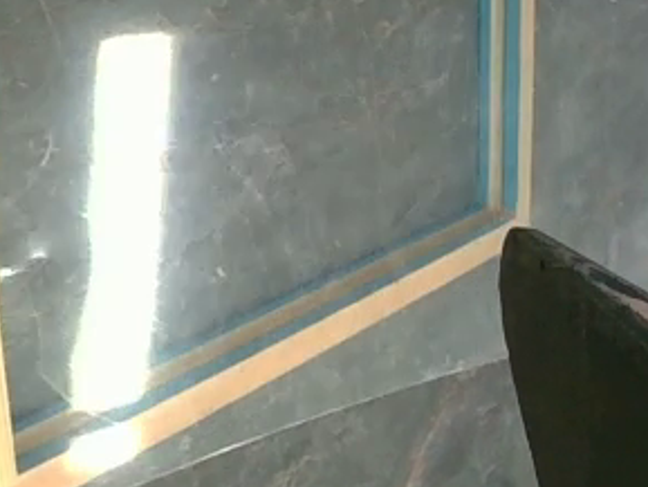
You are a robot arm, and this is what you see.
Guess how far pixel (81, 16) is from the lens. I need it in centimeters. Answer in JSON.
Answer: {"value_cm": 30}
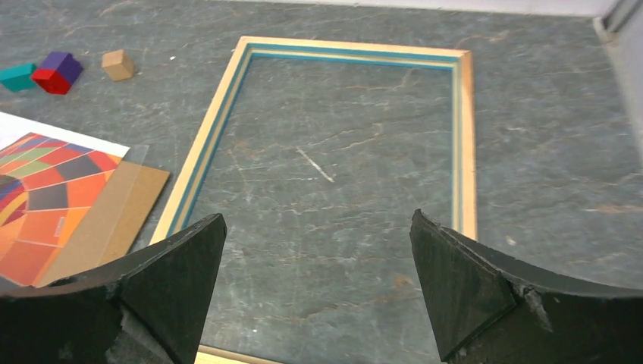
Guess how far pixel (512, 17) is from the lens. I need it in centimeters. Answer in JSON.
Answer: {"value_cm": 50}
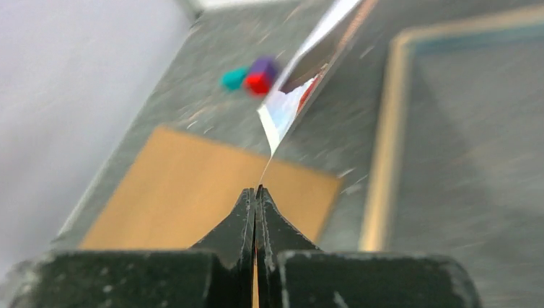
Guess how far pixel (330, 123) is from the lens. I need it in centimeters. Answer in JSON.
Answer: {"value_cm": 44}
